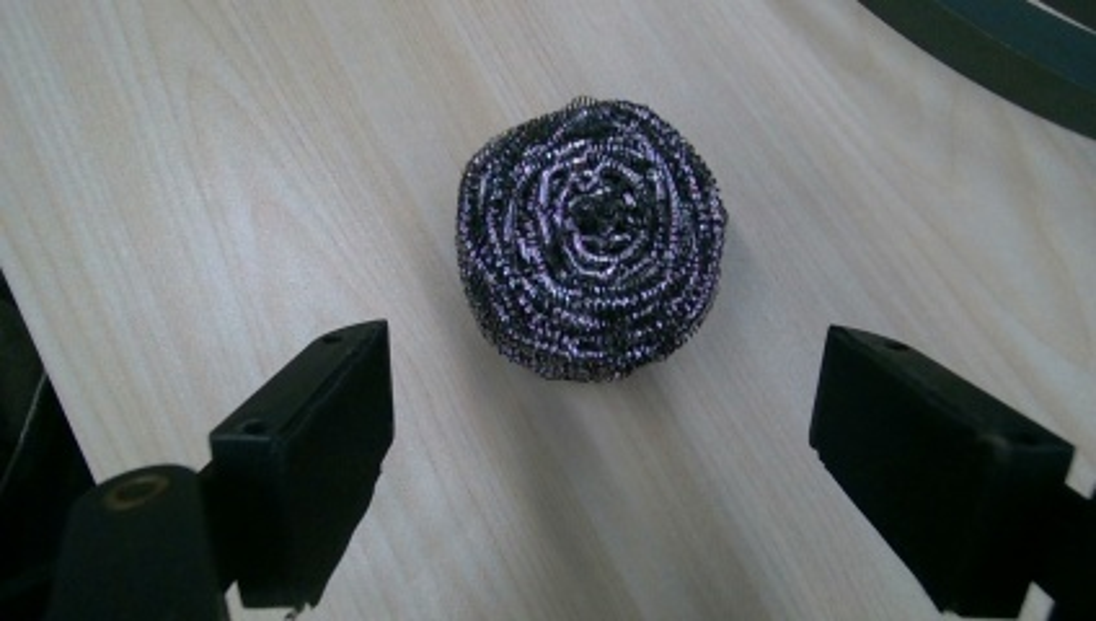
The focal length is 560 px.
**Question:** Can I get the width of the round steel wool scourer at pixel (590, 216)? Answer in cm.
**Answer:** 5.3 cm

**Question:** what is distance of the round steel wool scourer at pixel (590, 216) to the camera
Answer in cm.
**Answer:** 10.9 cm

